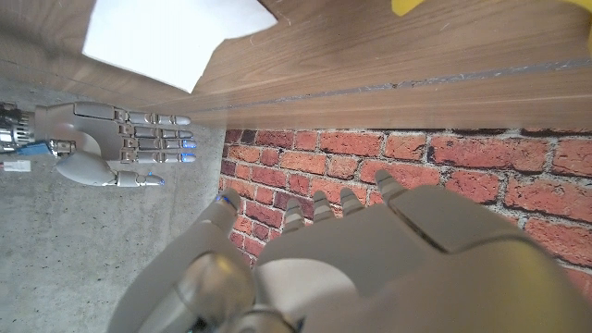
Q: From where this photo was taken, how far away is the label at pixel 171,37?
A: Somewhere near 0.199 meters.
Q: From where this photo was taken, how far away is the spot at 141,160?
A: Somewhere near 0.356 meters.
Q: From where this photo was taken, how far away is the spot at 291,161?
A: Somewhere near 0.713 meters.
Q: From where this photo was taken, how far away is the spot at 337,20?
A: Somewhere near 0.177 meters.
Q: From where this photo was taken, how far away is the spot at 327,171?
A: Somewhere near 0.628 meters.
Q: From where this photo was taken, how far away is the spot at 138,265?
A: Somewhere near 0.819 meters.
